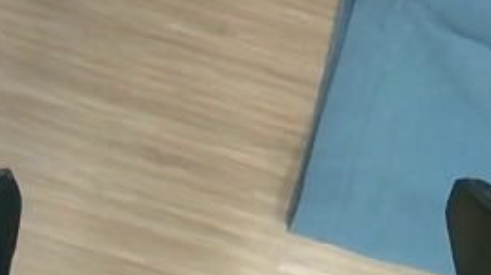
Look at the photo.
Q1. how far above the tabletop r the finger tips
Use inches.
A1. The drop is 8.1 in.

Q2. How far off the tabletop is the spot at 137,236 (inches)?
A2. Its height is 0.0 in.

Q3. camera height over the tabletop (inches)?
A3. It's 14.0 in up.

